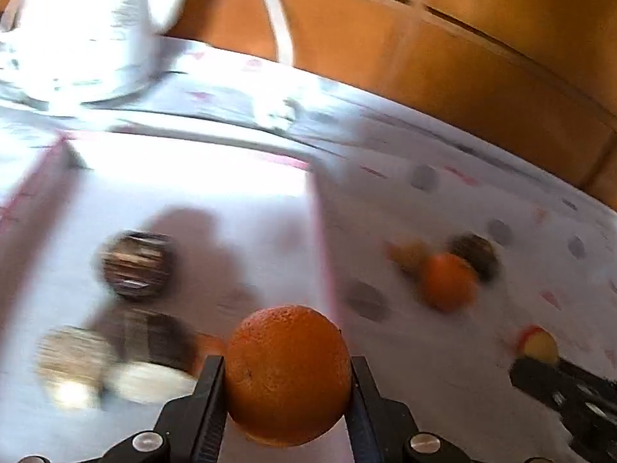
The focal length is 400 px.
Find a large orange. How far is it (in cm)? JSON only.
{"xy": [288, 372], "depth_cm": 9.8}
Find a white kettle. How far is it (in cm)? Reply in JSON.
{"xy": [95, 13], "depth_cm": 27.4}
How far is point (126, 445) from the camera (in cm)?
7.4
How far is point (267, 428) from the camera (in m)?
0.097
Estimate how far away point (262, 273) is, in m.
0.237
